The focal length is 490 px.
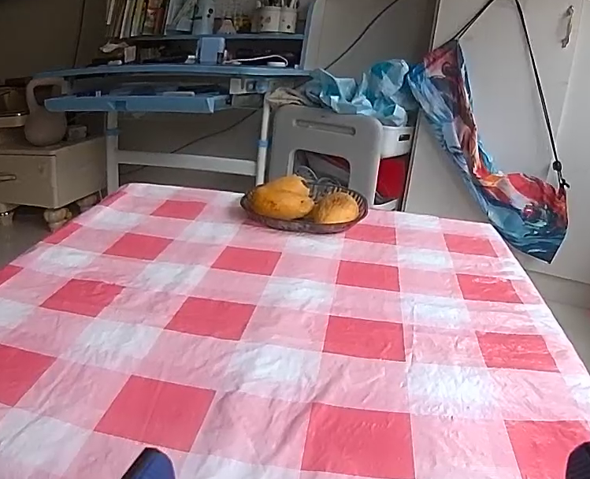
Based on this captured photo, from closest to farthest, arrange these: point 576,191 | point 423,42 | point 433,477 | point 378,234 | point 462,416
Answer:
1. point 433,477
2. point 462,416
3. point 378,234
4. point 576,191
5. point 423,42

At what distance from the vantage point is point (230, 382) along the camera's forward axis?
0.275 meters

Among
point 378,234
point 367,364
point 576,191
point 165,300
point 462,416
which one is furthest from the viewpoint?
point 576,191

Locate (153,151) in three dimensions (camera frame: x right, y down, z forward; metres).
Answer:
(-0.530, -0.337, 1.749)

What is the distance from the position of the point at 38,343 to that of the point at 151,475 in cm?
24.4

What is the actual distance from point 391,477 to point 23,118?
5.820ft

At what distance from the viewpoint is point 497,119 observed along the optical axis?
1.234m

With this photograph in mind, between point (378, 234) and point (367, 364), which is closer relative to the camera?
point (367, 364)

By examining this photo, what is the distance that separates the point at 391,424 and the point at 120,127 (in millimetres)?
1738

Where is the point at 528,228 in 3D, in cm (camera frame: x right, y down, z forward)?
(64.6, -4.5, 124.4)

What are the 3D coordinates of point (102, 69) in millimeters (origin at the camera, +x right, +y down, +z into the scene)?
(-547, -486, 1229)

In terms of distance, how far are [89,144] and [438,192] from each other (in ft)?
3.953

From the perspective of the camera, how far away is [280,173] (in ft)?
4.766

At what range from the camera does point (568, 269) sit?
51.48 inches

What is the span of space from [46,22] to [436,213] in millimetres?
1816

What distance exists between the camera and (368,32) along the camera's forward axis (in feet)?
4.857

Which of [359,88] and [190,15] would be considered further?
[190,15]

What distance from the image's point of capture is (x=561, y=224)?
47.98 inches

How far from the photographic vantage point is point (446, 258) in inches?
18.86

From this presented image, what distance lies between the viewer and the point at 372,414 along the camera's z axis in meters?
0.252

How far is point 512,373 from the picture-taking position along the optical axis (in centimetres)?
29.2

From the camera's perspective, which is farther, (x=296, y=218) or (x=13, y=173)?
(x=13, y=173)

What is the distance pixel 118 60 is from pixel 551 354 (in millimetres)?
1586
